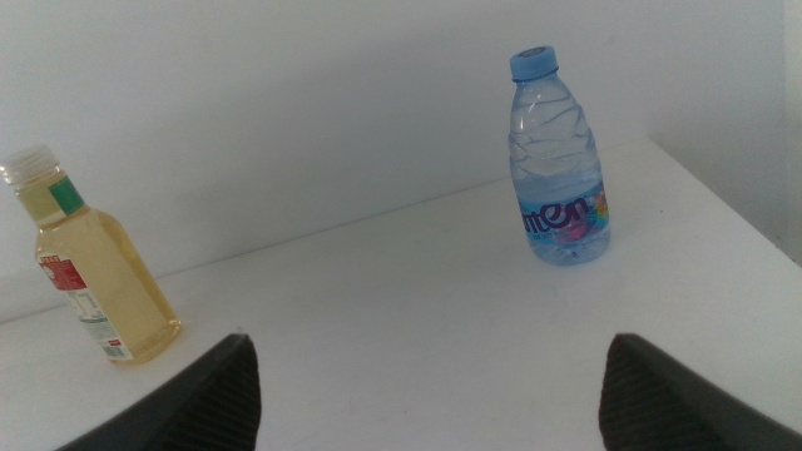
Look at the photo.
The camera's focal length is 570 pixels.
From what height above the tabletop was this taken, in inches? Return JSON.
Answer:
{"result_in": 9.7}
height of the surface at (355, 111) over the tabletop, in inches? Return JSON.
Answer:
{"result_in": 4.8}
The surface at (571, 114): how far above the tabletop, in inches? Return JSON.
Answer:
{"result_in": 4.7}
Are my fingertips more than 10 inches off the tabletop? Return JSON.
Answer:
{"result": false}
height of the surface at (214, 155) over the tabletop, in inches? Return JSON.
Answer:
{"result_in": 4.7}
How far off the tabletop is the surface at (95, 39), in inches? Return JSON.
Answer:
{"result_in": 10.6}
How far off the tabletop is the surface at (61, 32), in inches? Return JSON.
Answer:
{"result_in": 11.2}
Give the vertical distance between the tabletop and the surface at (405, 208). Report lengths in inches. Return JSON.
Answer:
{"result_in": 0.0}
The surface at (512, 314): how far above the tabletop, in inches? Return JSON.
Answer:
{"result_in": 0.0}
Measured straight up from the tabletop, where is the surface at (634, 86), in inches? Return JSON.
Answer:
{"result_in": 2.5}
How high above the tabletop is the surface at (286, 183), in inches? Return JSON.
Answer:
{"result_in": 2.6}
